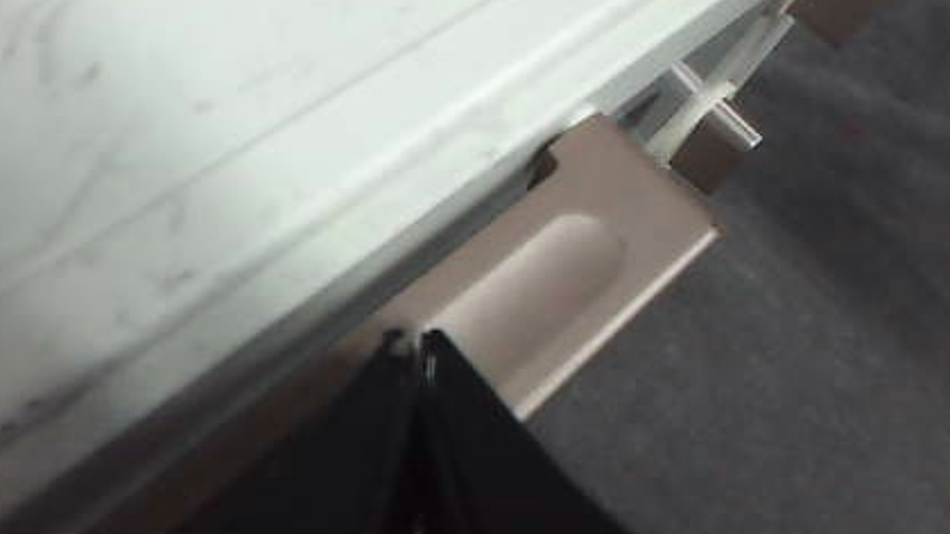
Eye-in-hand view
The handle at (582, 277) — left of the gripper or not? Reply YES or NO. NO
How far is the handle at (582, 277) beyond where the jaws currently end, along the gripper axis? 1.9 centimetres
